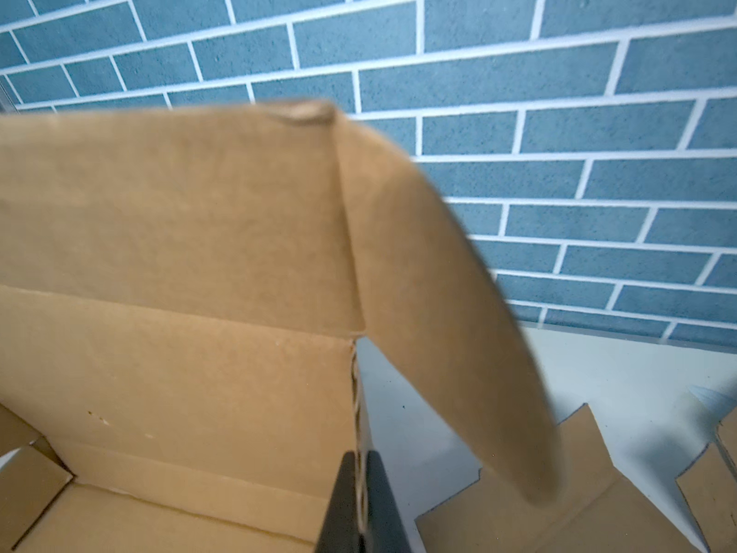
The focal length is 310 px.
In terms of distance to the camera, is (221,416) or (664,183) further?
(664,183)

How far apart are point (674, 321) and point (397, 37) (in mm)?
402

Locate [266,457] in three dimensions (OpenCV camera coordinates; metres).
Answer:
(-0.048, 0.080, 0.143)

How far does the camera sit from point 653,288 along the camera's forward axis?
0.341 m

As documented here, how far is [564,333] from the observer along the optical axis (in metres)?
0.358

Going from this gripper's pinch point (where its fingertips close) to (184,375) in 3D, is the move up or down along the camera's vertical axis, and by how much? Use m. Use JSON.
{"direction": "up", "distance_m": 0.020}

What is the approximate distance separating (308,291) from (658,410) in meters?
0.356

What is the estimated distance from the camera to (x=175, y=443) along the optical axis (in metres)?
0.159

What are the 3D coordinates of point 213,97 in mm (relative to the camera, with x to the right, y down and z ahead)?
(-185, -198, 373)

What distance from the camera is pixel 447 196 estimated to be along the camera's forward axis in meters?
0.353

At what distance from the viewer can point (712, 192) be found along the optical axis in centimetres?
28.5

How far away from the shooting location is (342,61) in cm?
31.4

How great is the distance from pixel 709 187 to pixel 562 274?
0.425 ft

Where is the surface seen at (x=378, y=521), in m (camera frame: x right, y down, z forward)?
(0.002, 0.049, 0.065)

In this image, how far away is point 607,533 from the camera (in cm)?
20.7

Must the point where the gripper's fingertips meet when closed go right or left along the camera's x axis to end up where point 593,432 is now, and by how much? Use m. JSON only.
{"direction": "right", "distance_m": 0.169}

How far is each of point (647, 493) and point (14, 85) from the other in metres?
0.859

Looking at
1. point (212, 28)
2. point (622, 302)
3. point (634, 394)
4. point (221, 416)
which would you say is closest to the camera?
point (221, 416)

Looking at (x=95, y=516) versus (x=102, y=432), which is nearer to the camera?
(x=102, y=432)

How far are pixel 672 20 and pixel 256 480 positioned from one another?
1.328 ft

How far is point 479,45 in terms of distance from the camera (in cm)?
27.9

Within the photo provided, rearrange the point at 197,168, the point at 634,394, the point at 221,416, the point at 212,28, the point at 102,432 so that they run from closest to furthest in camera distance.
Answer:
1. the point at 197,168
2. the point at 221,416
3. the point at 102,432
4. the point at 634,394
5. the point at 212,28

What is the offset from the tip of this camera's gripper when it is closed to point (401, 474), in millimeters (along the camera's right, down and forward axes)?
(31, 96, 157)

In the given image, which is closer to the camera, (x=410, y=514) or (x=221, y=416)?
(x=221, y=416)

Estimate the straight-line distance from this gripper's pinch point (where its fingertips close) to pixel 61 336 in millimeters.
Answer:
116

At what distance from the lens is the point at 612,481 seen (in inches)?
9.00

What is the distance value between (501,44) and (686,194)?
0.206 m
